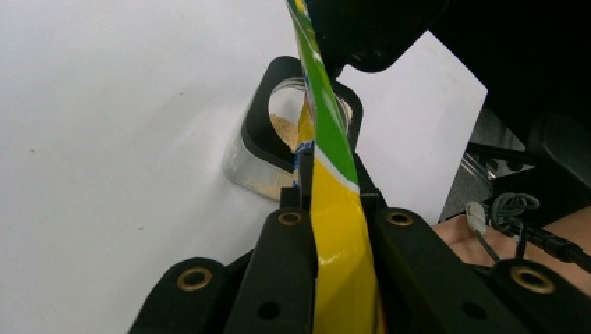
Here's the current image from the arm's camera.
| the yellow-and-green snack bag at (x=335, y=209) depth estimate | 0.08 m |
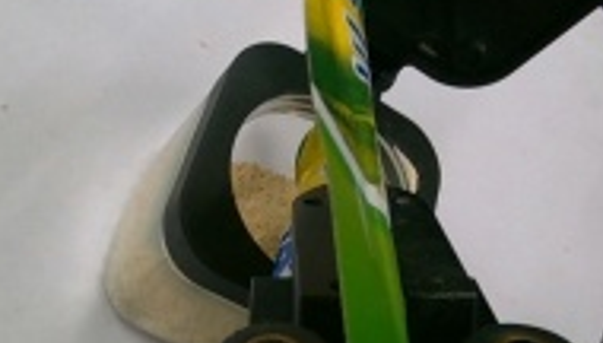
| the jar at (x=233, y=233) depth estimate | 0.17 m |
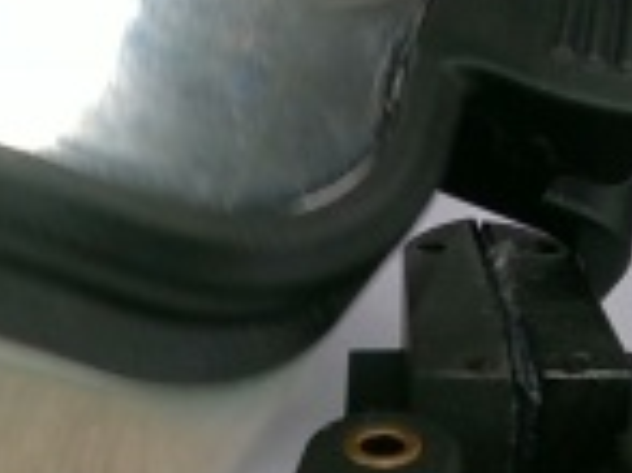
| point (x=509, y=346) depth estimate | 0.09 m |
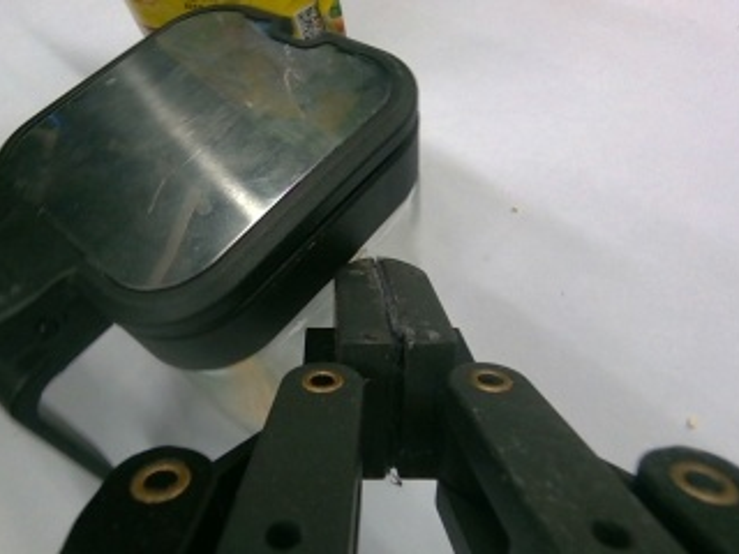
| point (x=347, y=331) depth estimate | 0.08 m |
